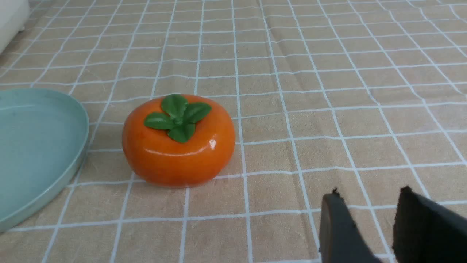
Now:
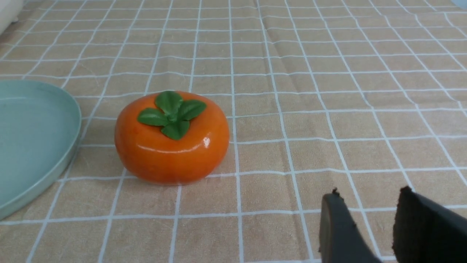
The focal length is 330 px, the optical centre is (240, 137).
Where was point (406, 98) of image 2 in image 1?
[413, 93]
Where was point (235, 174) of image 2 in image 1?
[242, 174]
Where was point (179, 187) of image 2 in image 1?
[187, 189]
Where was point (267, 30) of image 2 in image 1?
[271, 29]
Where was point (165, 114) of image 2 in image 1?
[171, 117]
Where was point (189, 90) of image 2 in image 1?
[195, 93]
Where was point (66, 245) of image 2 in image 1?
[78, 249]
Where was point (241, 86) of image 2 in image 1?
[246, 87]
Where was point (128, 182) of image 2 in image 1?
[137, 186]
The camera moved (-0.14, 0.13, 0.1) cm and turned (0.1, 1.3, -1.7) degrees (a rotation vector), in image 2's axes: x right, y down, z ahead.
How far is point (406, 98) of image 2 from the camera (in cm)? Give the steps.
Same point in image 1: (413, 93)
Lens distortion: small
Without the rotation = (413, 93) rotated by (-0.1, -1.3, 1.7) degrees = (405, 99)
Parallax in x = 405 - 406 = -1 px, too small to triangulate
Depth ~ 36.2 cm
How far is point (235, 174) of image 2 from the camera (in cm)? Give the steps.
Same point in image 1: (242, 174)
Lens distortion: small
Without the rotation = (242, 174) rotated by (-0.1, -1.3, 1.7) degrees = (233, 175)
Parallax in x = 233 - 235 = -2 px, too small to triangulate
Depth ~ 28.1 cm
